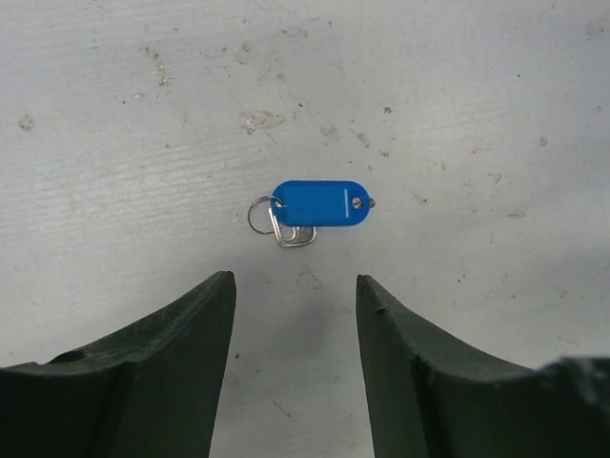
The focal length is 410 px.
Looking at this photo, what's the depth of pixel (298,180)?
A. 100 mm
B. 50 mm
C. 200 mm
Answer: C
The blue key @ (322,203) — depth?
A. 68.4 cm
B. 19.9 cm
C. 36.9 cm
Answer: B
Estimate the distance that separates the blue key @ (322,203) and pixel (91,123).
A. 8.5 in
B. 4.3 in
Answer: B
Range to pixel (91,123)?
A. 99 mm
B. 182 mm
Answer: B
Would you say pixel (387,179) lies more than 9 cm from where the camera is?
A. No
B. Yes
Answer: B
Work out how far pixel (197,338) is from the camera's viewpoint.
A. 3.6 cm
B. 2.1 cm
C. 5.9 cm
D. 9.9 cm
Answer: D
